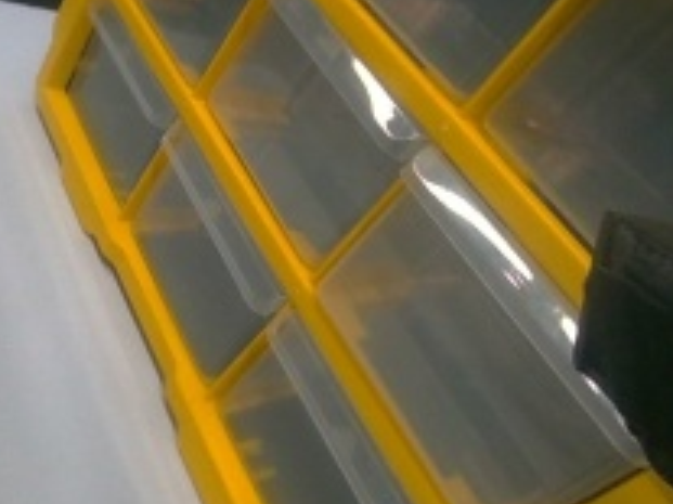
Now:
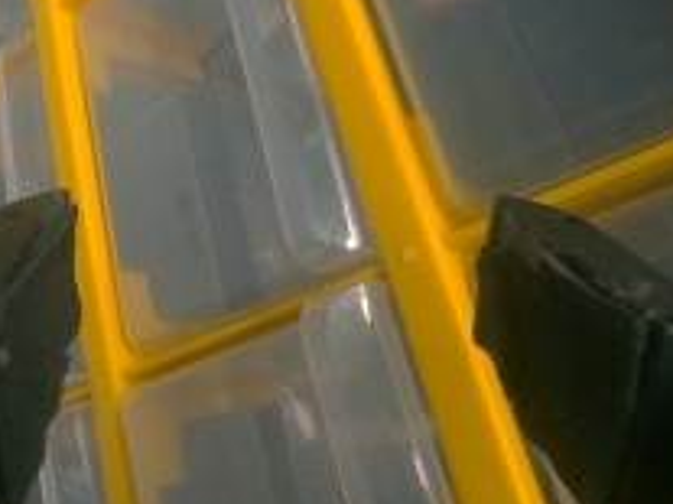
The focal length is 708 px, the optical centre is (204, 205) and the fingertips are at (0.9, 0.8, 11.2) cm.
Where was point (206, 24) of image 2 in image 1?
[279, 88]
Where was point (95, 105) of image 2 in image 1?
[239, 147]
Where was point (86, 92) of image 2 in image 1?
[230, 141]
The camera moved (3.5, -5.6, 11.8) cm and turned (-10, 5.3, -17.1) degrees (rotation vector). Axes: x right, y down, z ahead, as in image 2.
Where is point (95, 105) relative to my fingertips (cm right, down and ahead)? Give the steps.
Same point in image 1: (239, 147)
Lens distortion: small
Corrected for the turn = (239, 147) rotated by (10, -5.3, 17.1) degrees = (209, 25)
Disparity in x = 209 - 95 = 114 px
Pixels from centre = 209 - 204 = 5 px
Depth = (focal length * move right - pixels from centre * move ahead) / disparity = (708 * 3.5 - 5 * 11.8) / 114 = (2478 - 59) / 114 = 2419 / 114 = 21.2 cm
Right of the camera = (x - centre x) * depth / focal length = (95 - 204) * 21.2 / 708 = -3.3 cm
Down from the camera = (y - centre y) * depth / focal length = (105 - 205) * 21.2 / 708 = -3.0 cm
Offset = (right, down, depth) - fingertips = (-3.3, -3.0, 21.2) - (0.9, 0.8, 11.2) = (-4.2, -3.8, 10.0) cm
Is that point where the fingertips would close? no
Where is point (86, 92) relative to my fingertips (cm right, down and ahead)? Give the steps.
Same point in image 1: (230, 141)
Lens distortion: small
Corrected for the turn = (230, 141) rotated by (10, -5.3, 17.1) degrees = (202, 16)
Disparity in x = 202 - 86 = 116 px
Pixels from centre = 202 - 204 = -2 px
Depth = (focal length * move right - pixels from centre * move ahead) / disparity = (708 * 3.5 - (-2) * 11.8) / 116 = (2478 - (-23.6)) / 116 = 2501.6 / 116 = 21.6 cm
Right of the camera = (x - centre x) * depth / focal length = (86 - 204) * 21.6 / 708 = -3.6 cm
Down from the camera = (y - centre y) * depth / focal length = (92 - 205) * 21.6 / 708 = -3.4 cm
Offset = (right, down, depth) - fingertips = (-3.6, -3.4, 21.6) - (0.9, 0.8, 11.2) = (-4.5, -4.2, 10.4) cm
Is that point where the fingertips would close? no
